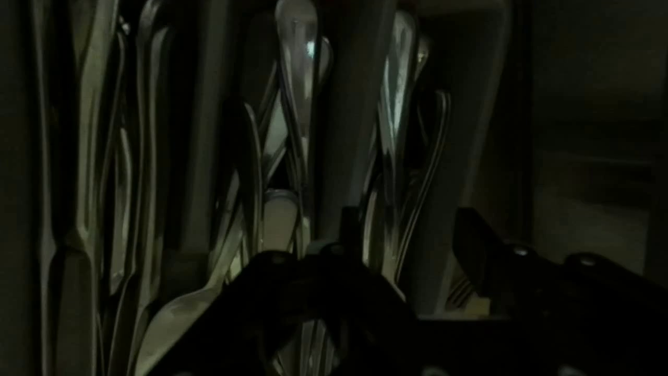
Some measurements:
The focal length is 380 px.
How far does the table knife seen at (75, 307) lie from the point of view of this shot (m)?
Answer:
0.160 m
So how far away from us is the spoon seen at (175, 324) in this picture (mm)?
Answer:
166 mm
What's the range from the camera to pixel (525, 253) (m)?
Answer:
0.124 m
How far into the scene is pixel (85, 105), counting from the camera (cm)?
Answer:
13.8 cm
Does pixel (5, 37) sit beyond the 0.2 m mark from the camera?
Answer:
Nope
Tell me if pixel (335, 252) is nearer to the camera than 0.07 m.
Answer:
Nope
